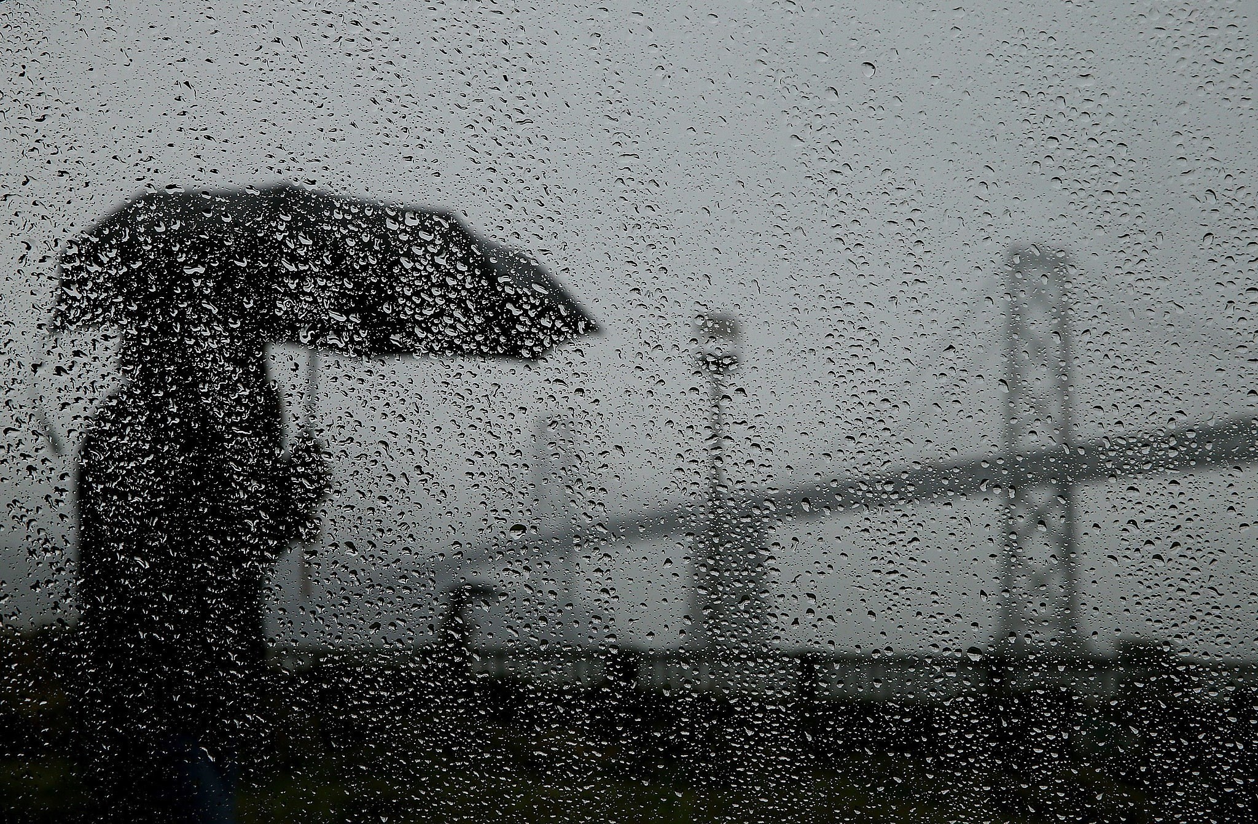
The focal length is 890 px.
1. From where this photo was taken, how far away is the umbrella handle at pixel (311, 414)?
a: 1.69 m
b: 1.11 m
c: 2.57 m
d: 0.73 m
a
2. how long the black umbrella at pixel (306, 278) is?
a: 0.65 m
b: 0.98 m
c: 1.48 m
b
